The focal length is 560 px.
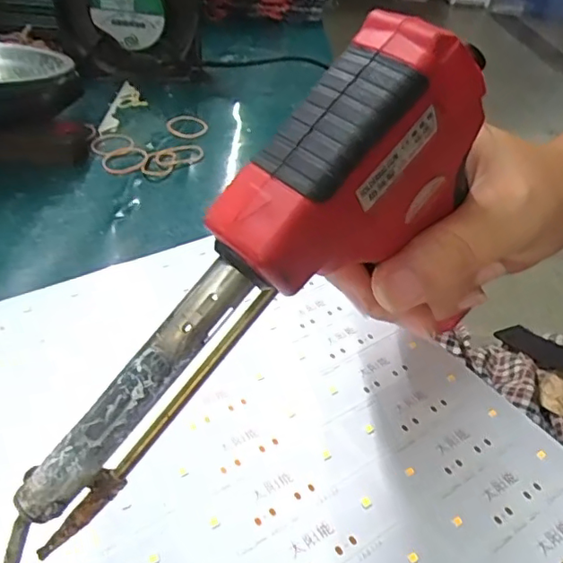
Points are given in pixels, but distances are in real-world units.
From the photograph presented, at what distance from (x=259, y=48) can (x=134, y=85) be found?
0.608 feet

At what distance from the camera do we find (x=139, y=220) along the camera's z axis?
1.114ft

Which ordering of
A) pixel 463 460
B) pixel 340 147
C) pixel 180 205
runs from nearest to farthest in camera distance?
1. pixel 340 147
2. pixel 463 460
3. pixel 180 205

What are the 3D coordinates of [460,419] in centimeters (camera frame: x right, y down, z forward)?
(7.3, 5.6, 22.7)

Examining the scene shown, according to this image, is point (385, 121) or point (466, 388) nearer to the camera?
point (385, 121)

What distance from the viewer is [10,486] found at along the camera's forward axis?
0.20 m

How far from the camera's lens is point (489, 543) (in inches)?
7.43

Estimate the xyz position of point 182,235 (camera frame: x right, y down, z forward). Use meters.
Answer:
(-0.059, -0.028, 0.336)

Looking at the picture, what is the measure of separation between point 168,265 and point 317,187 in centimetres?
17.2

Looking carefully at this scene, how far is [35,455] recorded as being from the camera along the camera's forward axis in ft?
0.70

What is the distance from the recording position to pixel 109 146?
16.12 inches

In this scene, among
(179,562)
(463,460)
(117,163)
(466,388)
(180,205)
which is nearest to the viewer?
(179,562)

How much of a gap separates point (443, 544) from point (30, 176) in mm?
327

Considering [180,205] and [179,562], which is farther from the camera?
[180,205]

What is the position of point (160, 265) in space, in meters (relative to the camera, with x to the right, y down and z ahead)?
(-0.064, -0.008, 0.295)

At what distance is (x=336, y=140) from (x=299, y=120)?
0.01 metres

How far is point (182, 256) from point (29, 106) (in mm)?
169

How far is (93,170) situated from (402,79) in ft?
0.96

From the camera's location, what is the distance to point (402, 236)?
7.10 inches

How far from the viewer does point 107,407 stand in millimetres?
147

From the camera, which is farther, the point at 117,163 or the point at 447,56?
the point at 117,163

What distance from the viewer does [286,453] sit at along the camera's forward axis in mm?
212

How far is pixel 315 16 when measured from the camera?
716mm
